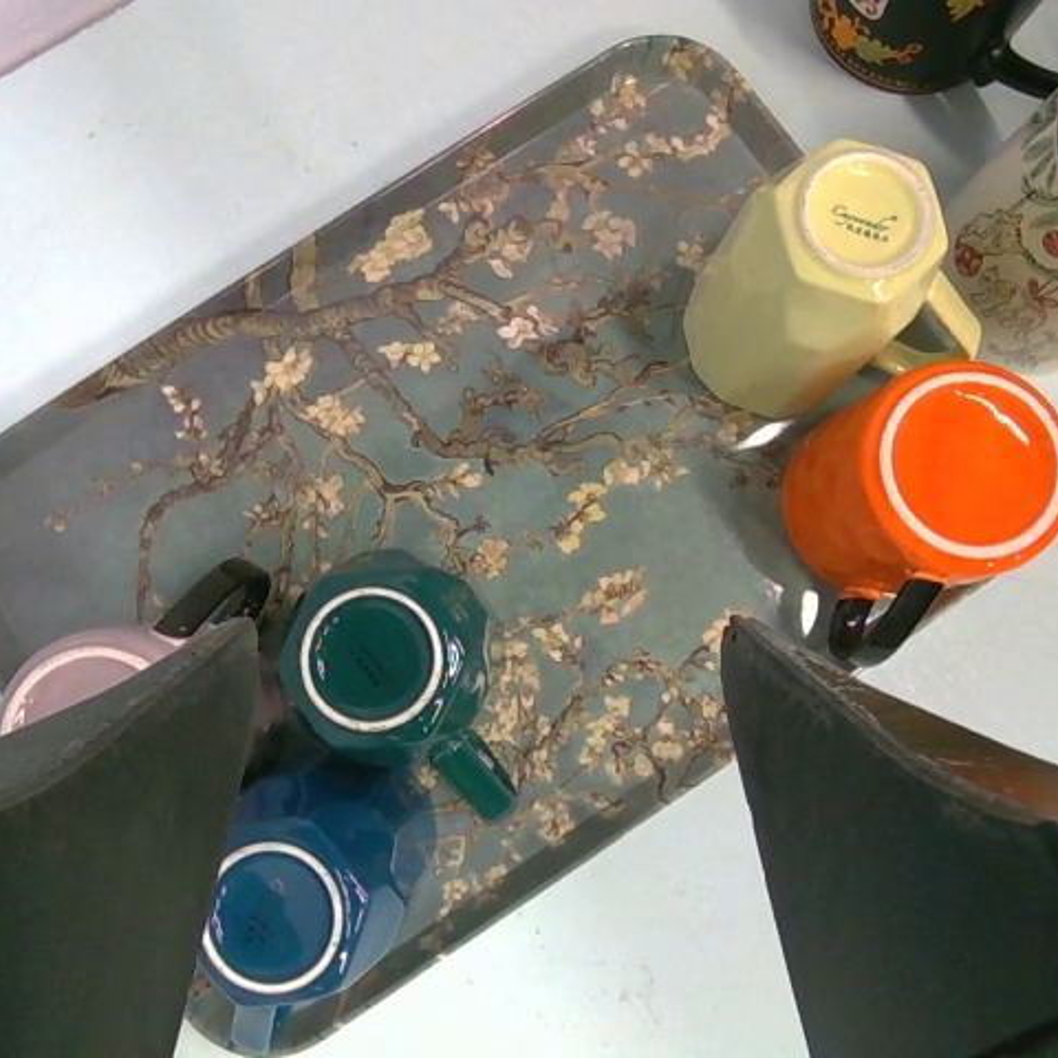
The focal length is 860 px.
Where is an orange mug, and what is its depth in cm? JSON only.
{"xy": [933, 468], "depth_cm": 31.6}
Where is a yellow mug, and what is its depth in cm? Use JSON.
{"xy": [823, 265], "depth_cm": 30.0}
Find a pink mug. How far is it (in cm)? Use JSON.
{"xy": [73, 679], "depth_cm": 31.1}
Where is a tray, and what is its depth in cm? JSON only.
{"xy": [448, 375], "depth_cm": 41.0}
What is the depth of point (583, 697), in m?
0.389
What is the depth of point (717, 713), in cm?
38.8
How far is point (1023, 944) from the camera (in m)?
0.065
